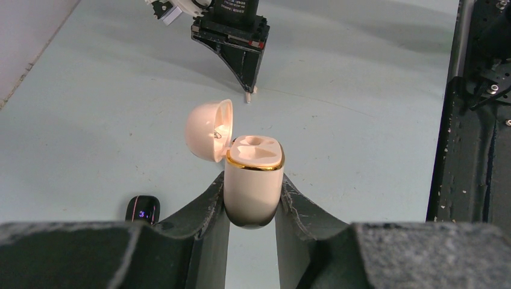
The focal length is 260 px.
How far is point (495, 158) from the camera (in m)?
0.361
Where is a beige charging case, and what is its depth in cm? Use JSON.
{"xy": [253, 171], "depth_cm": 9.1}
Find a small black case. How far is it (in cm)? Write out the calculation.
Position in the image: (143, 209)
Endpoints: (128, 206), (159, 211)
Size in the image = sqrt((159 - 128)^2 + (211 - 206)^2) = 31 px
True size ≈ 4.3 cm
Depth = focal length * true size / size in the image = 260 * 4.3 / 31 = 36.1 cm
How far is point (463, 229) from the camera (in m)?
0.034
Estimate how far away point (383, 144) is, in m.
0.385
